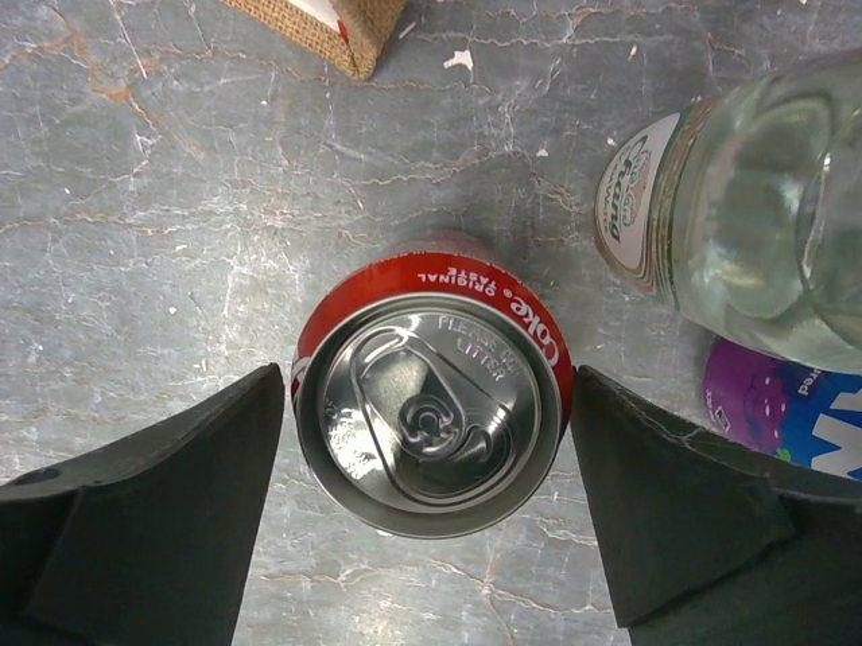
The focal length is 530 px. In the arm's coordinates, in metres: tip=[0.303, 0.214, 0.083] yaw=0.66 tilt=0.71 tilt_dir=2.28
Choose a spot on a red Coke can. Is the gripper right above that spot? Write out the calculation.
Red Coke can: pixel (431, 411)
Going straight down, the gripper lands at: (424, 384)
Error right in the image ≈ 0.004 m
Error up in the image ≈ 0.005 m, ignoring height (the point only appears below the landing spot because of the viewpoint)
Image right, in the arm's axes = (cos(yaw), sin(yaw)) = (cos(0.66), sin(0.66)) = (0.790, 0.613)
Image up, in the arm's axes = (-sin(yaw), cos(yaw)) = (-0.613, 0.790)
Move = error right × image right + error up × image up = 0.004 × (0.790, 0.613) + 0.005 × (-0.613, 0.790) = (0.000, 0.006) m
Goal = tip + move = (0.303, 0.214) + (0.000, 0.006) = (0.303, 0.220) m
Distance to move = √(0.000² + 0.006²) = 0.006 m
Lined up (within 0.02 m)? 0.006 < 0.02, so yes
